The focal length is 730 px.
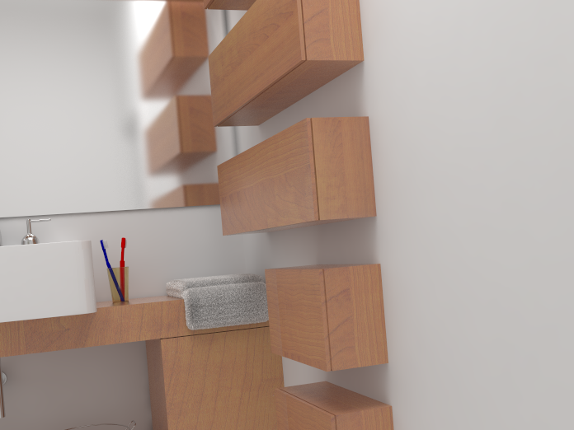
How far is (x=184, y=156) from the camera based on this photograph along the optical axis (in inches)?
111

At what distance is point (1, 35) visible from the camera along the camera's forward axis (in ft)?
8.63

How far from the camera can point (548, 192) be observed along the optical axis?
121 centimetres

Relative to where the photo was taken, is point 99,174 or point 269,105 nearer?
point 269,105

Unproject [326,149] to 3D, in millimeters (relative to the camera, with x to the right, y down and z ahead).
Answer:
(95, -156, 1762)

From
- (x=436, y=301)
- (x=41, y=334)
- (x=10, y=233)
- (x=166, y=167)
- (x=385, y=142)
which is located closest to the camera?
(x=436, y=301)

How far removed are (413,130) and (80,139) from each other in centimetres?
151

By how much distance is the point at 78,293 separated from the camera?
2139mm

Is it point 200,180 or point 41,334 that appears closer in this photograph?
point 41,334

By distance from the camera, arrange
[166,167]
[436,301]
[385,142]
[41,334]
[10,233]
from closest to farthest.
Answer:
[436,301] → [385,142] → [41,334] → [10,233] → [166,167]

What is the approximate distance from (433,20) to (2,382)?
184 centimetres

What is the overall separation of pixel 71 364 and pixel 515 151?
6.28 feet

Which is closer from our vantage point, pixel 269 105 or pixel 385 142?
pixel 385 142

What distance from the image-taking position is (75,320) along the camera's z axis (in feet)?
7.58

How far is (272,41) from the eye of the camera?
1940 millimetres

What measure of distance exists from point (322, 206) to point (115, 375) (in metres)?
1.34

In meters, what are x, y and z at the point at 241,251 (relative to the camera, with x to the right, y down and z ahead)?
(-0.18, 0.15, 2.89)

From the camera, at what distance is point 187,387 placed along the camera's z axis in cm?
242

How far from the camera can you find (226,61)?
2362mm

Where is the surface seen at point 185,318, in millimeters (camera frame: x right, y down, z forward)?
(-342, 347, 2431)

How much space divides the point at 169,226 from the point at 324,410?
1.22 meters

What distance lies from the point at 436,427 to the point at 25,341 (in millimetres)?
1332

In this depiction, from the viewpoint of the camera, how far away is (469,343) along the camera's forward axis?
1447 mm
